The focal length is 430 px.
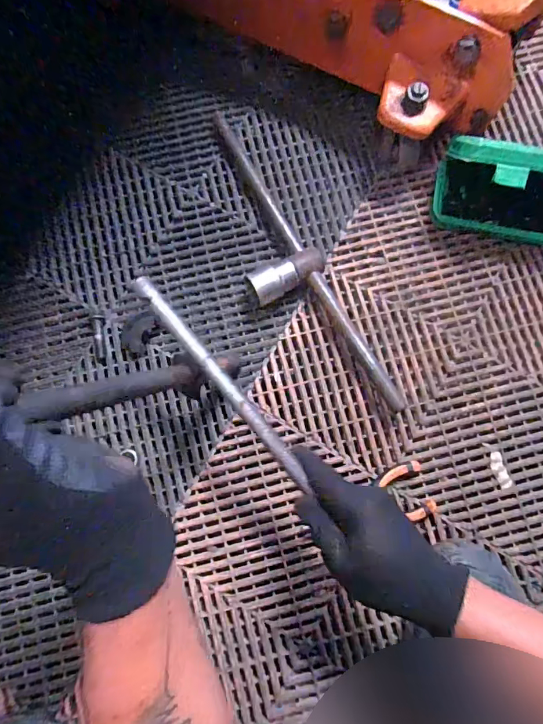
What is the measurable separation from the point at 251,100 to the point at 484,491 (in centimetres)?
59.8

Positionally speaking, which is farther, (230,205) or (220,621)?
(230,205)

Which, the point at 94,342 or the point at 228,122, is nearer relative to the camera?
the point at 94,342

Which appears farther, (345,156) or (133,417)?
(345,156)

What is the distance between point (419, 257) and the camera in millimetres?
568

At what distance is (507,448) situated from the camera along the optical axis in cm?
52.3

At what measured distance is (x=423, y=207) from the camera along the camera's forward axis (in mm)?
575

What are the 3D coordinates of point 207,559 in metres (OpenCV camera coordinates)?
(-0.074, 0.227, 0.497)

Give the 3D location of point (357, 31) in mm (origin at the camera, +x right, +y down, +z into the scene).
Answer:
(103, -397, 518)

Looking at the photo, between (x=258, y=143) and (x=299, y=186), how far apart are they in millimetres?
84

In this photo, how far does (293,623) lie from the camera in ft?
1.591

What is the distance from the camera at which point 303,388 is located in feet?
1.749

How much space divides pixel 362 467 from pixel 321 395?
0.098 metres

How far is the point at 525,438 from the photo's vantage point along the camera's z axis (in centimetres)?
52.6

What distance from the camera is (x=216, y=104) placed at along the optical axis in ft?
1.962

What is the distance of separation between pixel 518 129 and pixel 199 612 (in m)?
0.745

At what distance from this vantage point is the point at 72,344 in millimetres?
547

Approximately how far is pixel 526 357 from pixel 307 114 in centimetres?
43.9

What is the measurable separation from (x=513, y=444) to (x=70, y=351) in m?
0.559

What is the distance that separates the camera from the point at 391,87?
0.506m

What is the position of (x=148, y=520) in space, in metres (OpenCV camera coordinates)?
(-0.062, 0.081, 0.220)
